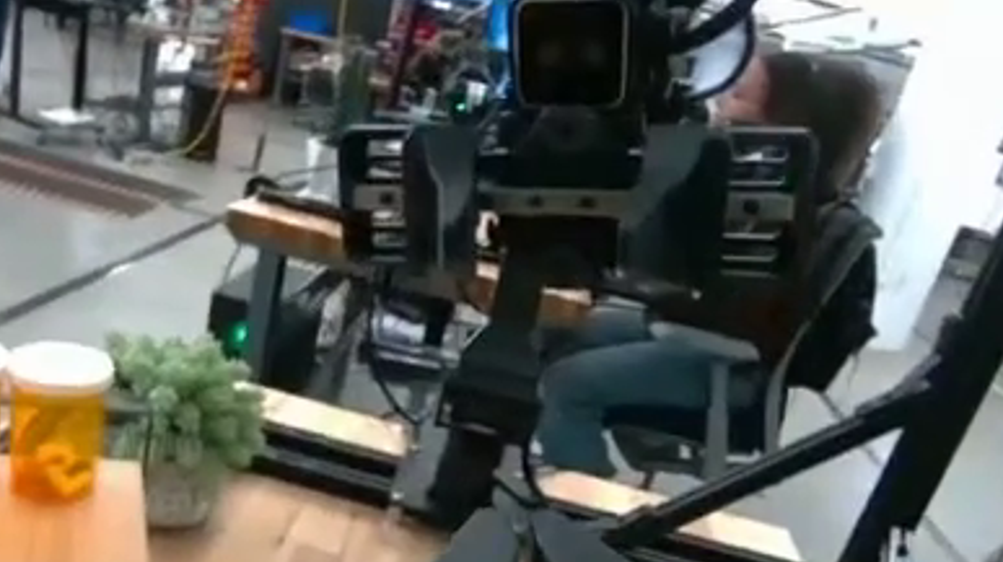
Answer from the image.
> Towing the translucent orange bottle @ (63, 374) and the plant away from the lens together, is the plant the trailing one?
No.
> Does the plant lie within pixel columns width / 2 to width?
No.
